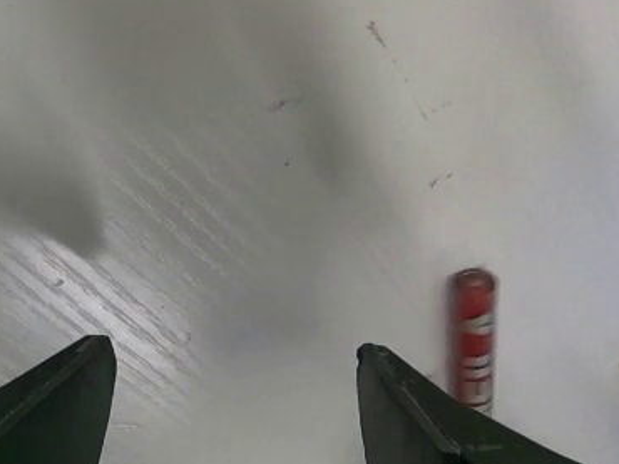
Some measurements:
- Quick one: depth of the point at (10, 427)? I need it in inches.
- It's roughly 3.4 inches from the lens.
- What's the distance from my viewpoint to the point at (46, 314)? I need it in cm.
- Approximately 16.0 centimetres.
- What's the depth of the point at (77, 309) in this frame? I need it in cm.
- Its depth is about 16.2 centimetres.
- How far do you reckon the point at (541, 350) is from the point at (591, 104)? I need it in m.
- That's roughly 0.090 metres.
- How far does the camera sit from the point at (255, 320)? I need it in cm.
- Estimated at 18.3 centimetres.
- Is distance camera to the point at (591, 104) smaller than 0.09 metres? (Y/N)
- N
